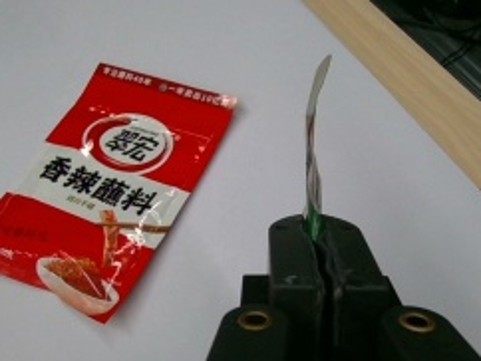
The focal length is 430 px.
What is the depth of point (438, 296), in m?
0.329
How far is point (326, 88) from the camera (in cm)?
42.0
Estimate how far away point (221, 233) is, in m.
0.357
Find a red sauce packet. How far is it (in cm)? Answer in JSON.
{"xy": [70, 233], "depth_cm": 34.2}
